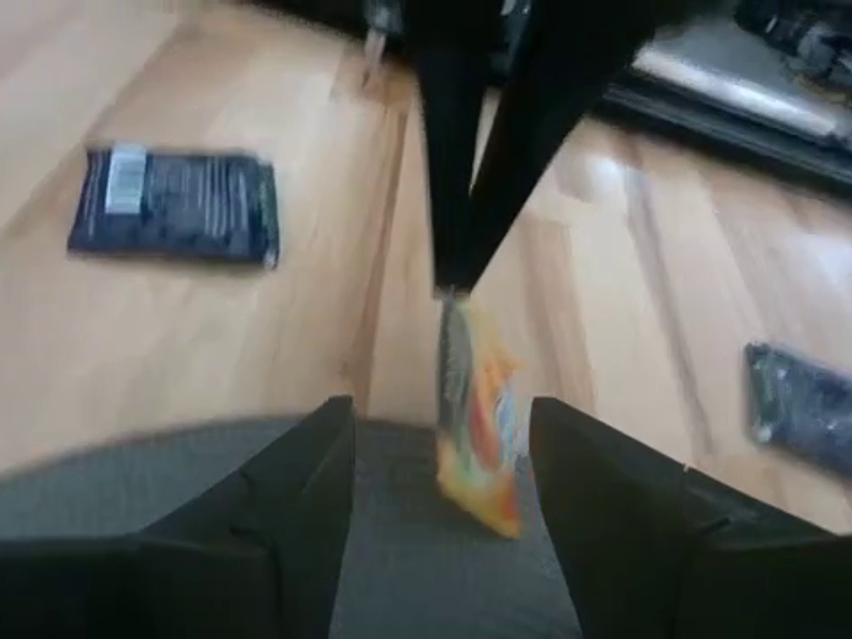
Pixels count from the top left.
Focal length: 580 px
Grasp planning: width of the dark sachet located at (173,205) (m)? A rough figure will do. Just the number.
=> 0.07
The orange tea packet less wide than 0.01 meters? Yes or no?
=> no
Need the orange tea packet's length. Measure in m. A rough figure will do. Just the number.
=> 0.06
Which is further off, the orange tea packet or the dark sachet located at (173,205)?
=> dark sachet
